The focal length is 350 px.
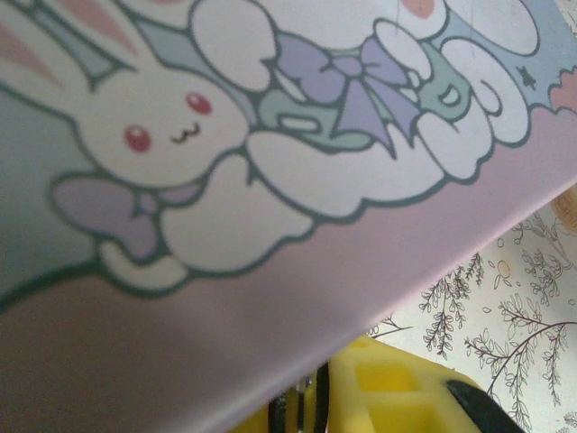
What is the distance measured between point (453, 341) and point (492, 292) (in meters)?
0.04

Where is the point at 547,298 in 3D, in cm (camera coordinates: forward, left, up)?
(18.4, -13.5, -4.3)

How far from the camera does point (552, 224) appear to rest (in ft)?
0.69

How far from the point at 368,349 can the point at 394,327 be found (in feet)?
0.19

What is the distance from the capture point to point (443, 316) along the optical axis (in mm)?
142

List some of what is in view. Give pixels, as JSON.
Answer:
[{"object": "padlock", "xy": [321, 396]}]

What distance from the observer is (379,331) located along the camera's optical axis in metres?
0.12

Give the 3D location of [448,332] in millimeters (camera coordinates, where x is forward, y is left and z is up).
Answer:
(141, -64, -47)

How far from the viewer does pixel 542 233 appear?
200mm

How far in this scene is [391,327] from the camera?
128 mm

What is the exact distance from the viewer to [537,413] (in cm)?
15.2

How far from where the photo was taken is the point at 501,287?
16.7 centimetres

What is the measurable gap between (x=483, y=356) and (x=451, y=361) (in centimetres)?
2.0

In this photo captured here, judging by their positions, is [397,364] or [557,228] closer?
[397,364]

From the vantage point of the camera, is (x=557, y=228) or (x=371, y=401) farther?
(x=557, y=228)

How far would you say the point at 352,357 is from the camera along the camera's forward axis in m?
0.07

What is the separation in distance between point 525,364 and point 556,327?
38mm
